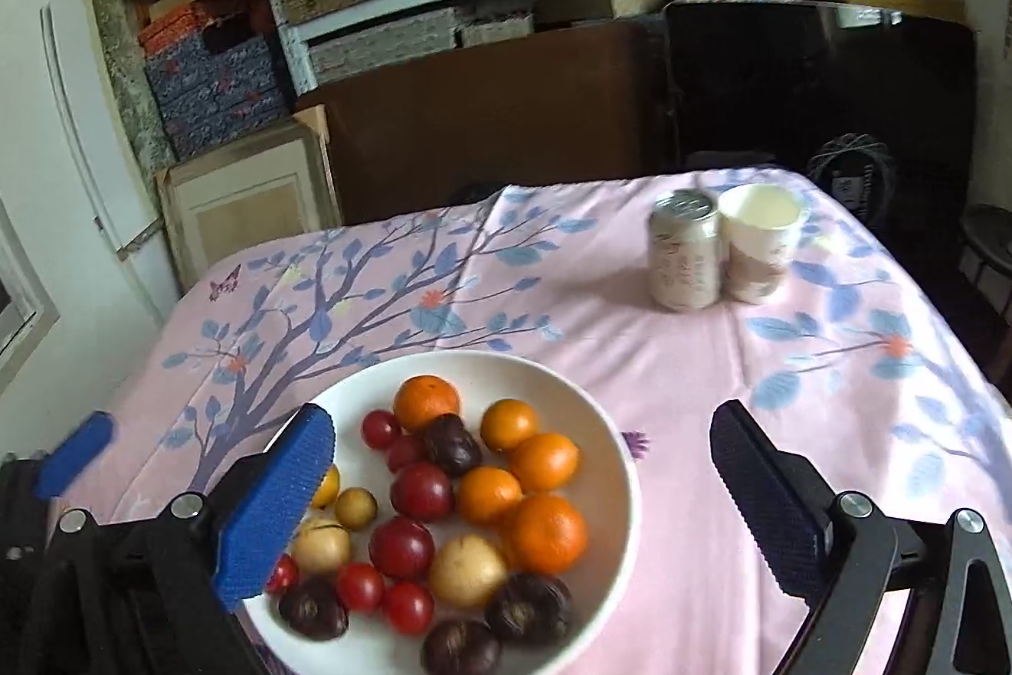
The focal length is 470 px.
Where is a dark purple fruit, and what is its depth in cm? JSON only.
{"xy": [459, 656], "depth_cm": 17.1}
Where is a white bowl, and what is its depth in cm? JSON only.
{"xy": [352, 663], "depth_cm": 18.1}
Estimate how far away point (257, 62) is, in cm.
110.5
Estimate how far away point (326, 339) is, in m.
0.445
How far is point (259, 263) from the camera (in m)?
0.603
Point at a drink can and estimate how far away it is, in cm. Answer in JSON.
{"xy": [684, 275], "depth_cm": 36.6}
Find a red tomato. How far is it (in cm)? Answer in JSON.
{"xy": [407, 607], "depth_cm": 19.5}
